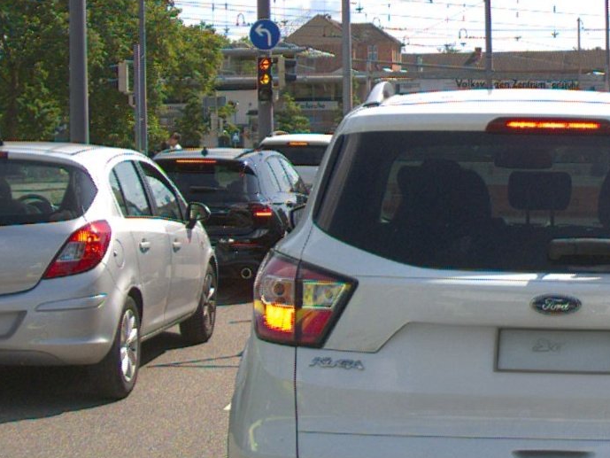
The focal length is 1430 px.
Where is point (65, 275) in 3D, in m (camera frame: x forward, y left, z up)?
(8.49, 1.36, -0.25)

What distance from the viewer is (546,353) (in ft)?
11.9

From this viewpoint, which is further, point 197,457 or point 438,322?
point 197,457

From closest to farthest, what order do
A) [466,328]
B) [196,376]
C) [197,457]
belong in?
[466,328]
[197,457]
[196,376]

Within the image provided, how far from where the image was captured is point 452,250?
11.7ft

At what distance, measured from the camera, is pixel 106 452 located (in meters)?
7.37

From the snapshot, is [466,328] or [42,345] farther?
[42,345]

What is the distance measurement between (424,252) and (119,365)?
5.24 m

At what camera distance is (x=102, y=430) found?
788 cm

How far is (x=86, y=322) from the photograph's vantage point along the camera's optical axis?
843cm

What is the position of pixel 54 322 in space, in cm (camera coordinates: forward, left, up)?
(840, 140, -50)

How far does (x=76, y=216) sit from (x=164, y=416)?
3.95 feet

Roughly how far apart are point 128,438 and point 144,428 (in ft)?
0.82

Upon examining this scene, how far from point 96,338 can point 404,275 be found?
5082 mm

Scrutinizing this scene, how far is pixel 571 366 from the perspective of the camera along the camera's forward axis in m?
3.66

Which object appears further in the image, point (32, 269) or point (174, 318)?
point (174, 318)

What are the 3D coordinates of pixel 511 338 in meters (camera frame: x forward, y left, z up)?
(3.56, -0.51, -0.26)

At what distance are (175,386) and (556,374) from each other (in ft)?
19.9

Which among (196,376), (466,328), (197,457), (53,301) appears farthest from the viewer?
(196,376)

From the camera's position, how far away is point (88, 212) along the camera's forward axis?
28.0ft

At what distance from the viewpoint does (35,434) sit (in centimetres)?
789

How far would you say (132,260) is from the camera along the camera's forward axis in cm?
893

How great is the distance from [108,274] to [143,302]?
63 cm
